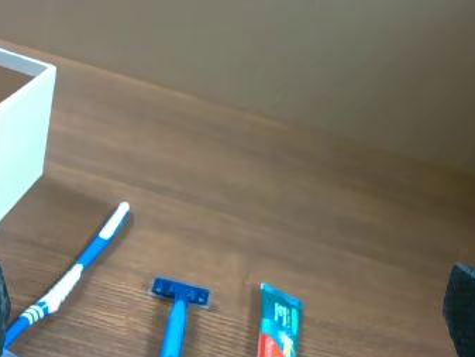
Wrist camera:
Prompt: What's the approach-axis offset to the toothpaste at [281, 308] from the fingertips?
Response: 16.9 cm

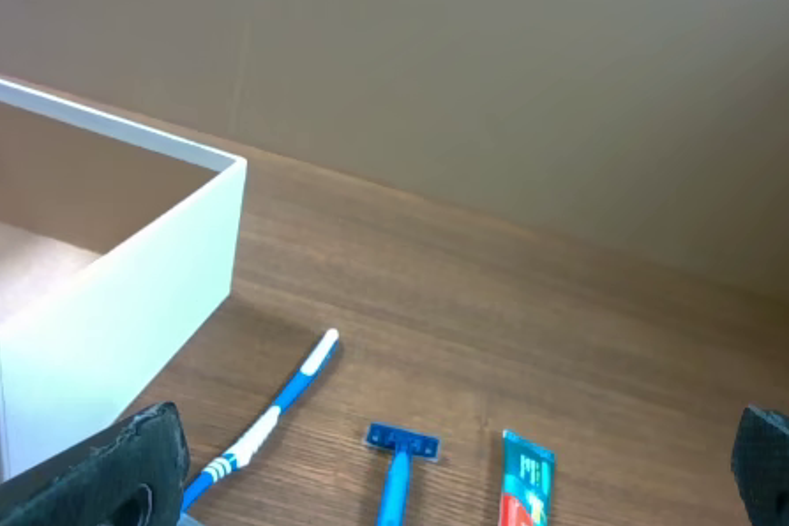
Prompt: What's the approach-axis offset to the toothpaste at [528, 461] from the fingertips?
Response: 16.9 cm

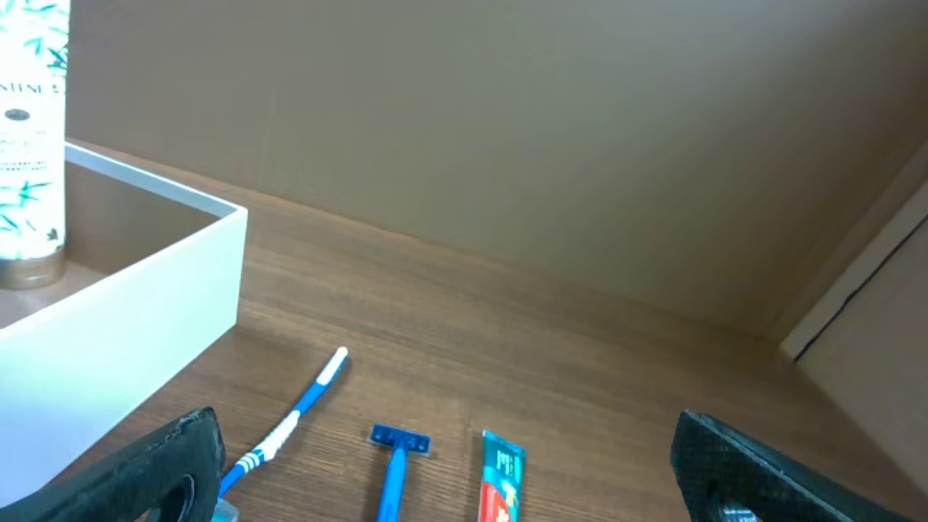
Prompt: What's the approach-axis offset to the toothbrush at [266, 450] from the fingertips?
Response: 13.1 cm

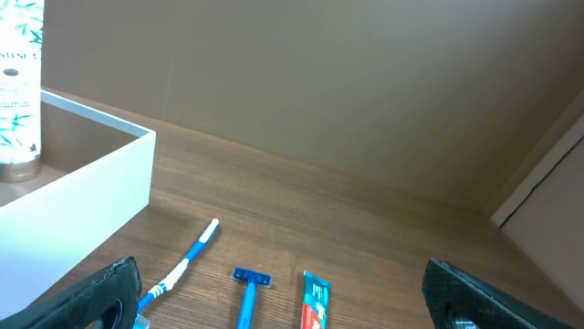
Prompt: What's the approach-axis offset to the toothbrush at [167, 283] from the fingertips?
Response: 13.1 cm

